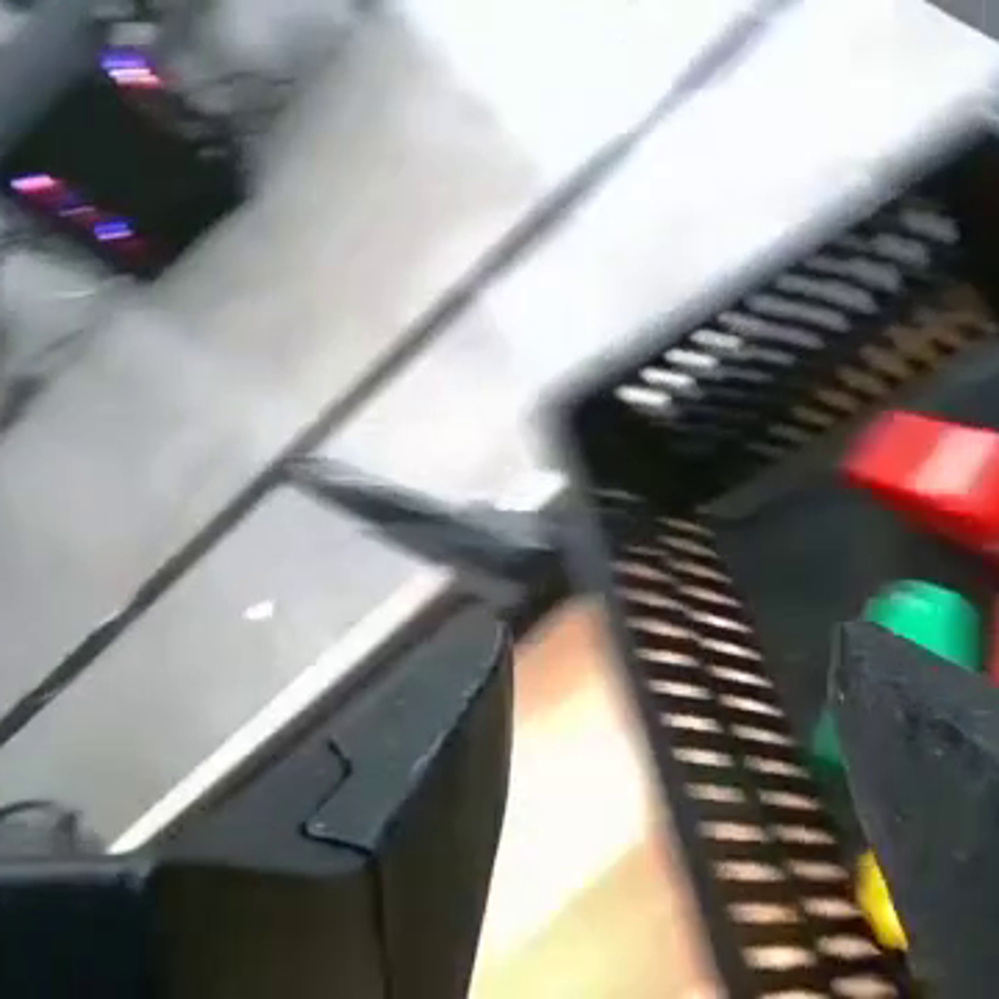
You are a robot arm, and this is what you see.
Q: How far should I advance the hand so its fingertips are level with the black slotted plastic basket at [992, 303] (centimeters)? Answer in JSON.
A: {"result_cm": 11}
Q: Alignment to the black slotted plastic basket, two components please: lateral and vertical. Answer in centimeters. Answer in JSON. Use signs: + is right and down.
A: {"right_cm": 8, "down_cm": -3}
